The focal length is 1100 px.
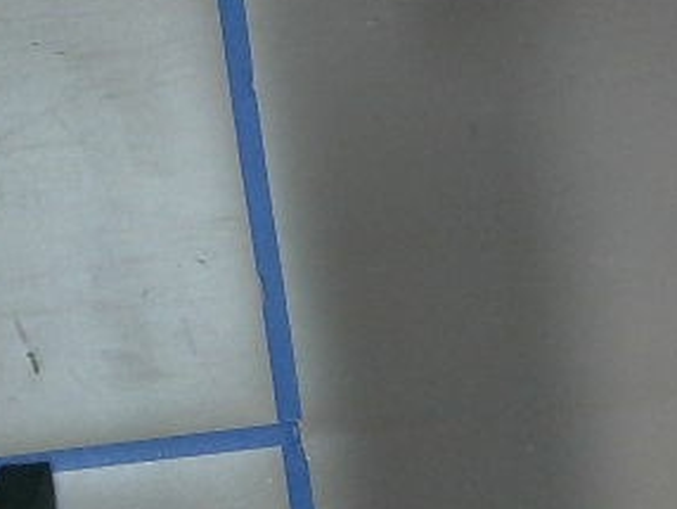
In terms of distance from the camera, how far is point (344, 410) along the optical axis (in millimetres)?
460

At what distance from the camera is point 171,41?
410 mm

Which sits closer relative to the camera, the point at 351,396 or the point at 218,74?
the point at 218,74

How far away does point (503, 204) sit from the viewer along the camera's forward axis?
435 millimetres

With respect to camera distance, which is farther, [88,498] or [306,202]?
[88,498]

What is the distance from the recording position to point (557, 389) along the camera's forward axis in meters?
0.459

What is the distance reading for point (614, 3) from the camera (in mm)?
412

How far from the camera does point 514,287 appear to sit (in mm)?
445

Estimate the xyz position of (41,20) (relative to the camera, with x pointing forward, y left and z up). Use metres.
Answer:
(0.406, 0.113, 0.089)

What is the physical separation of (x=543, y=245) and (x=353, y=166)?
0.081 metres

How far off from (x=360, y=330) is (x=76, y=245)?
119 millimetres

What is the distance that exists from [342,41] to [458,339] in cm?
13.0

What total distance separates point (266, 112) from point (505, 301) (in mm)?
122

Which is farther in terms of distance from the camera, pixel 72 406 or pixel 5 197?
pixel 72 406

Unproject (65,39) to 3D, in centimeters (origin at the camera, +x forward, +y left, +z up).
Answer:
(40.8, 10.4, 8.2)

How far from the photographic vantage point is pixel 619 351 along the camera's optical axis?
1.492 feet

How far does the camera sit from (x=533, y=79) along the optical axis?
42.0 cm

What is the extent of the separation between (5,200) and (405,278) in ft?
0.530

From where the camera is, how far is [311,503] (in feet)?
1.549

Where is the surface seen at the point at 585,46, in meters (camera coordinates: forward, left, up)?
(0.416, -0.094, 0.079)

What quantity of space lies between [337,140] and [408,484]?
149mm
